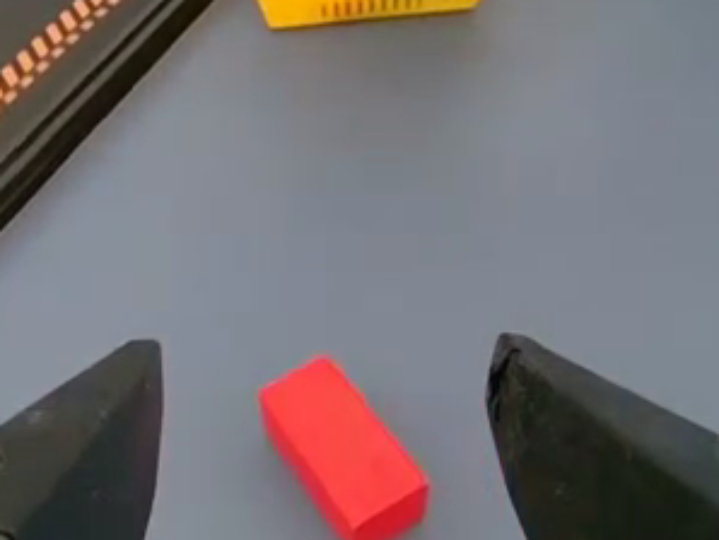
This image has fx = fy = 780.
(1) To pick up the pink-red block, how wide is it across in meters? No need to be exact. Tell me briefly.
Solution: 0.04m, roughly.
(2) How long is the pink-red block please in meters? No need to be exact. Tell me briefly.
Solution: It's about 0.07m long.
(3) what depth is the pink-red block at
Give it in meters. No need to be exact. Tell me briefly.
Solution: 0.26m.
